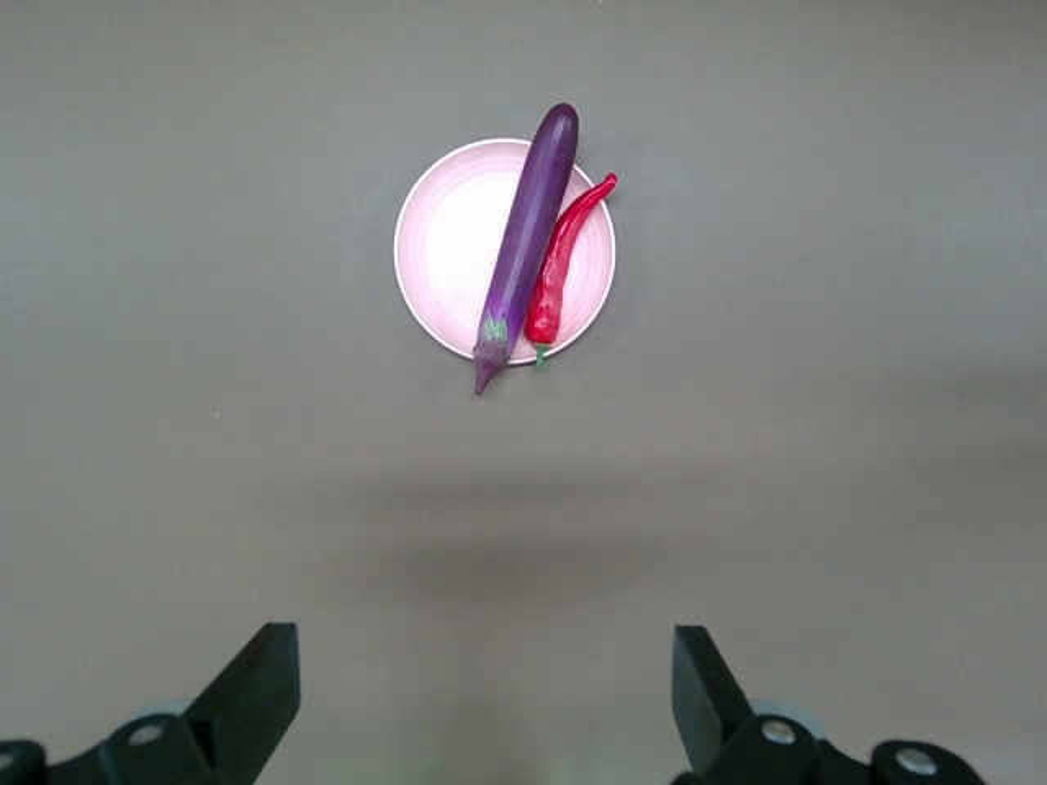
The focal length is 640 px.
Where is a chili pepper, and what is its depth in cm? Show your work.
Pixel: (547, 298)
Edge pixels: (532, 342), (592, 186)
Span in pixels = sqrt((592 - 532)^2 + (342 - 186)^2) = 167 px
Actual span ≈ 14.6 cm
Distance from the camera = focal length * actual span / span in pixels = 640 * 14.6 / 167 = 56.0 cm
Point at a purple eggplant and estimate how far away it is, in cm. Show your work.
Pixel: (550, 156)
Edge pixels: (480, 392), (566, 105)
Span in pixels = sqrt((566 - 480)^2 + (392 - 105)^2) = 300 px
Actual span ≈ 25.4 cm
Distance from the camera = focal length * actual span / span in pixels = 640 * 25.4 / 300 = 54.2 cm
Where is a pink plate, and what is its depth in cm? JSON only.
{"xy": [455, 208], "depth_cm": 58.0}
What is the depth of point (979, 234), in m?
0.591
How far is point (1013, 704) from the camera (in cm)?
65.2
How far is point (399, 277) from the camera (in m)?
0.566
